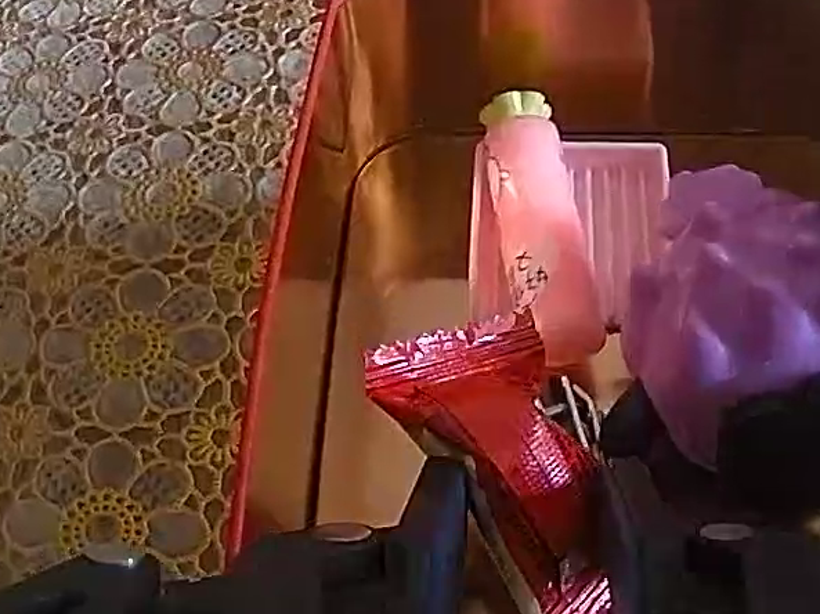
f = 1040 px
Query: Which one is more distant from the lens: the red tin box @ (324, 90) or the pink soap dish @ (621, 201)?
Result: pink soap dish
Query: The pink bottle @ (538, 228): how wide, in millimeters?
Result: 16
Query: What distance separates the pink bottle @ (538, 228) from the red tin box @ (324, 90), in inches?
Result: 2.0
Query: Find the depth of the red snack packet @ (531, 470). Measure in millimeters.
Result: 151
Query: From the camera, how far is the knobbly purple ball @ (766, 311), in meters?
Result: 0.160
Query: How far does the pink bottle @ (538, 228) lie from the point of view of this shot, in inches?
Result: 7.9
